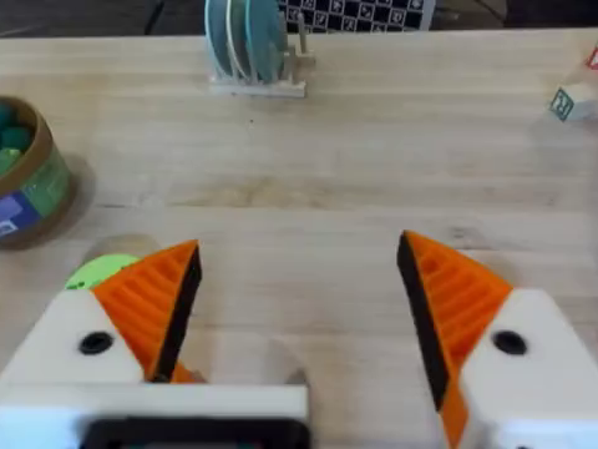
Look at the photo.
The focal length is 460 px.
Q1. Is distance camera to the wooden table at (x=384, y=164) smaller than 0.3m?
A1. no

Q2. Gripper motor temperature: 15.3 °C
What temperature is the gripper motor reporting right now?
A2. 15.3 °C

Q3. Tell me the distance from the viewpoint to the spot at pixel (x=553, y=222). Answer in m. Just the number.
A3. 0.458

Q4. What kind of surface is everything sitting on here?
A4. Things are sitting on a light-coloured wooden tabletop.

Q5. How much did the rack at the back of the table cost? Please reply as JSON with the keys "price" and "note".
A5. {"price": null, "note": "The price can't be told from the photo."}

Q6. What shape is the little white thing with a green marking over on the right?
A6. It is shaped like a cube.

